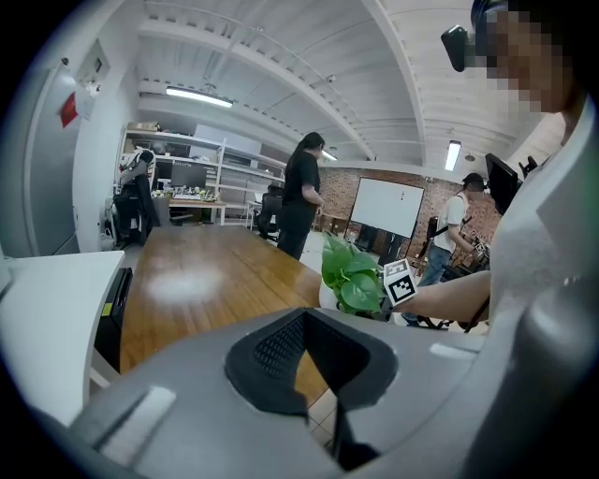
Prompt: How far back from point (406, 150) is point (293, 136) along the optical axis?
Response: It's 0.8 metres deeper.

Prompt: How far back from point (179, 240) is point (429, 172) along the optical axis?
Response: It's 2.0 metres deeper.

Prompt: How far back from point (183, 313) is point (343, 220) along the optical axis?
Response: It's 3.9 metres deeper.

